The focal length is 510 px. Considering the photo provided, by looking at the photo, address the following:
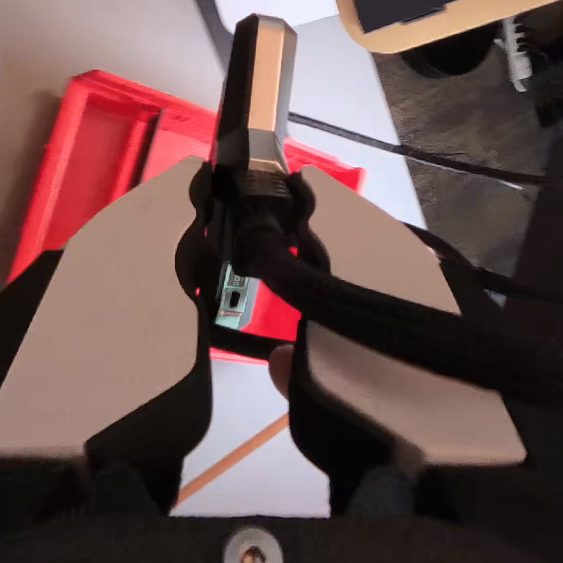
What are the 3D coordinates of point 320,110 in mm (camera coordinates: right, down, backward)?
(48, -212, -600)

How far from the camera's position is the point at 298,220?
0.395ft

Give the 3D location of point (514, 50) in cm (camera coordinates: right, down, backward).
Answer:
(74.9, -75.5, -158.9)

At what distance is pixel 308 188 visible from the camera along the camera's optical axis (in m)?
0.11

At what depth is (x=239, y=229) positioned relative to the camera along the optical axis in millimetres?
116

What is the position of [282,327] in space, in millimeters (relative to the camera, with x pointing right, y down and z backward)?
(1, 43, -586)

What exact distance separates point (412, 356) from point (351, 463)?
17 millimetres

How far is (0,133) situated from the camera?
451mm

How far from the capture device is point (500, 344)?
72 millimetres

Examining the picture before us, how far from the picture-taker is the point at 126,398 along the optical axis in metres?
0.07

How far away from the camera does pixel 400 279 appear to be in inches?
3.63

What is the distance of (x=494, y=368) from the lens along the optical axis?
72mm

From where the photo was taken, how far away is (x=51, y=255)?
9.2cm
